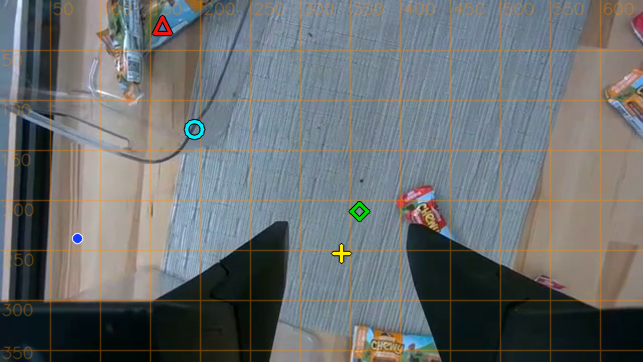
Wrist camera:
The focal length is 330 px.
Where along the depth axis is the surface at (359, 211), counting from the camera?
The surface at (359, 211) sits 13.4 inches from the camera.

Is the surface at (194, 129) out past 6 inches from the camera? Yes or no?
Yes.

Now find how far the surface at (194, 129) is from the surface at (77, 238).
The surface at (77, 238) and the surface at (194, 129) sit about 6.8 inches from each other.

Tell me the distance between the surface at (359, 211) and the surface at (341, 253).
The surface at (359, 211) and the surface at (341, 253) are 1.9 inches apart.

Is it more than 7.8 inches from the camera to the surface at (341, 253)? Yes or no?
Yes.

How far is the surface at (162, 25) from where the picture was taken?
The estimated depth of the surface at (162, 25) from the camera is 12.2 inches.

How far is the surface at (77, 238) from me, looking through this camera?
The surface at (77, 238) appears at a camera distance of 13.5 inches.

